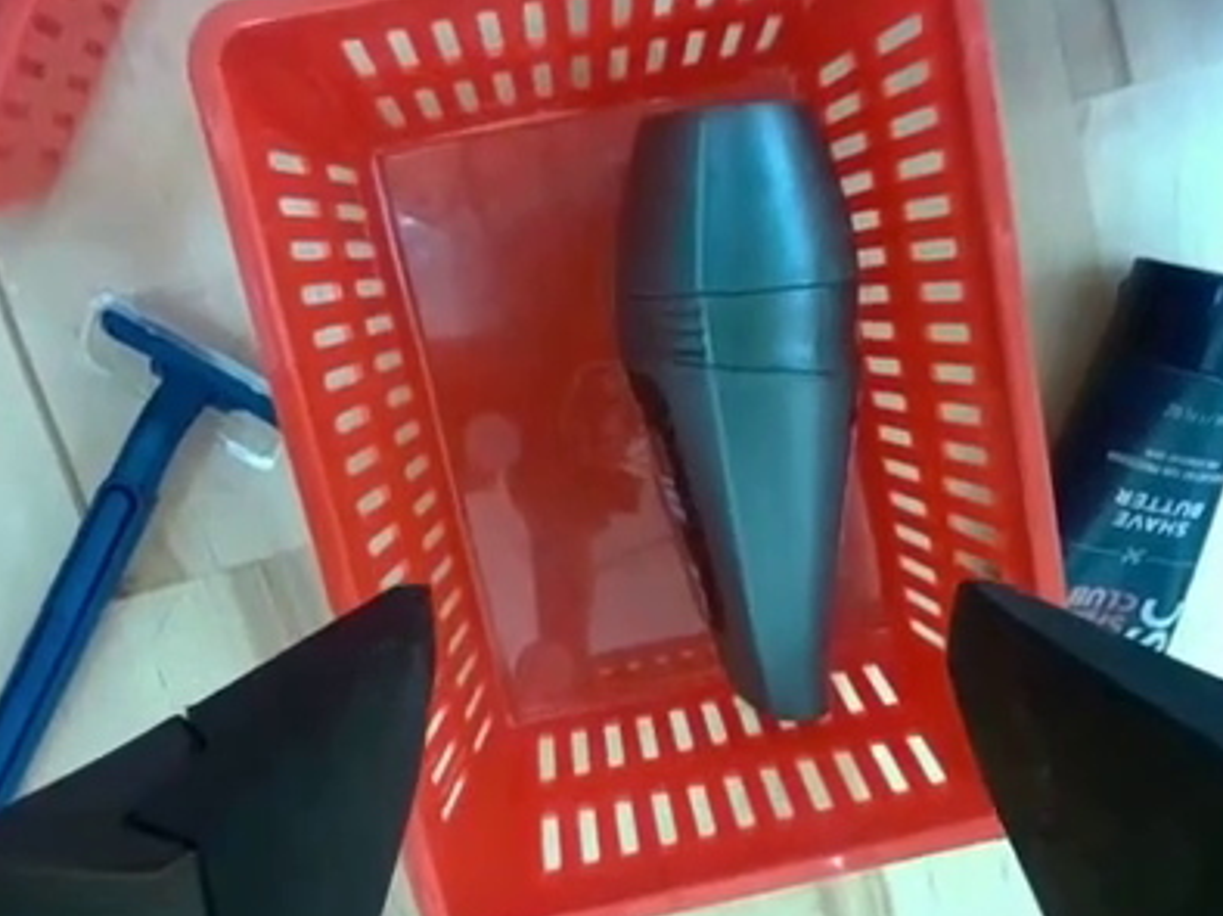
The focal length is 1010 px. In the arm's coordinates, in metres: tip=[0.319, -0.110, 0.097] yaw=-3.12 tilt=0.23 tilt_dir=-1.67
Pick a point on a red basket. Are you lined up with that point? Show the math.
Red basket: pixel (426, 94)
Spot straight below the gripper: (668, 523)
Offset right in the picture ~ -0.041 m
Offset up in the picture ~ 0.074 m
Picture right, in the arm's axes = (cos(yaw), sin(yaw)) = (cos(-3.12), sin(-3.12)) = (-1.000, -0.022)
Picture up, in the arm's axes = (-sin(yaw), cos(yaw)) = (0.022, -1.000)
Move = offset right * picture right + offset up * picture up = -0.041 * (-1.000, -0.022) + 0.074 * (0.022, -1.000) = (0.043, -0.073) m
Target = tip + move = (0.319, -0.110) + (0.043, -0.073) = (0.362, -0.183) m
Distance to move = sqrt(0.043**2 + (-0.073)**2) = 0.085 m
Lined up (within 0.02 m)? 0.085 >= 0.02, so no
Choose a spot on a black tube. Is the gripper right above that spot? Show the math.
Black tube: pixel (1143, 454)
Spot straight below the gripper: (668, 523)
Offset right in the picture ~ 0.094 m
Offset up in the picture ~ 0.009 m
Picture right, in the arm's axes = (cos(yaw), sin(yaw)) = (cos(-3.12), sin(-3.12)) = (-1.000, -0.022)
Picture up, in the arm's axes = (-sin(yaw), cos(yaw)) = (0.022, -1.000)
Move = offset right * picture right + offset up * picture up = 0.094 * (-1.000, -0.022) + 0.009 * (0.022, -1.000) = (-0.094, -0.011) m
Target = tip + move = (0.319, -0.110) + (-0.094, -0.011) = (0.225, -0.121) m
Distance to move = sqrt((-0.094)**2 + (-0.011)**2) = 0.095 m
Lined up (within 0.02 m)? 0.095 >= 0.02, so no
